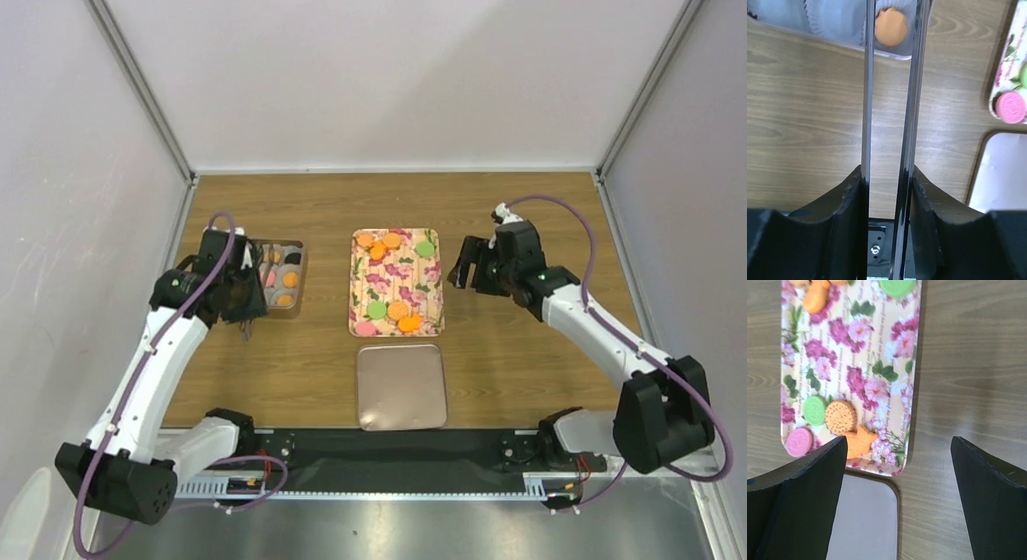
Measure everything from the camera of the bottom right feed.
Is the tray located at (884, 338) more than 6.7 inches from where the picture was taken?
Yep
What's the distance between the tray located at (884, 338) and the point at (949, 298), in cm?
About 8.7 centimetres
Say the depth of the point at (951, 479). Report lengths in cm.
About 26.6 centimetres
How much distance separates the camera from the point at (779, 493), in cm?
About 7.3 centimetres
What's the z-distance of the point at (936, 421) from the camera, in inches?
About 10.6 inches
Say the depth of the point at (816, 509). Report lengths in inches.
About 3.9 inches
